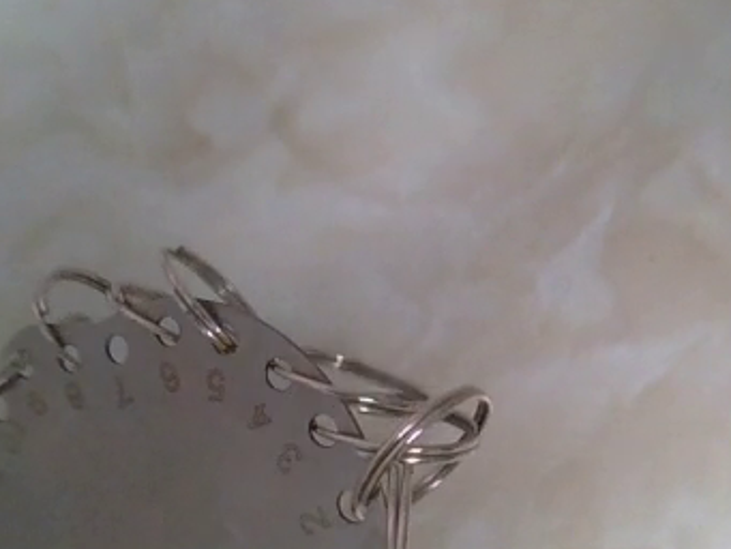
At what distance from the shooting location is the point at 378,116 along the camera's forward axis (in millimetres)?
169

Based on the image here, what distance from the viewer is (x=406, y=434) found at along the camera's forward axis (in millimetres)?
156

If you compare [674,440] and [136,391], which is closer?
[674,440]

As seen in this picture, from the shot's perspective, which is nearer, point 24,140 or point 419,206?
point 419,206

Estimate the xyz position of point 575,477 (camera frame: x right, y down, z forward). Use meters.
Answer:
(0.038, 0.036, 0.149)

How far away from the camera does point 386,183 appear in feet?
0.55

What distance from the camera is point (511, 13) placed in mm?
168

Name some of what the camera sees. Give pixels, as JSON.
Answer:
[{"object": "keyring", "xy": [397, 539]}]

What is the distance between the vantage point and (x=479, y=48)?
168 mm

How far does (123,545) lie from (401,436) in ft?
0.20

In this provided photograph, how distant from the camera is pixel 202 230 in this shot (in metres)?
0.17

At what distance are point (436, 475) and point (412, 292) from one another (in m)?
0.03

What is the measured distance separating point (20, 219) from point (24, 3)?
0.163 feet

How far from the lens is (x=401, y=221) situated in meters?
0.16

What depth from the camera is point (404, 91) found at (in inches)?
6.66

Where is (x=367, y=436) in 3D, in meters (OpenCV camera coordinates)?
(0.000, 0.030, 0.158)

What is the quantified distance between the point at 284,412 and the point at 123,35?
89mm
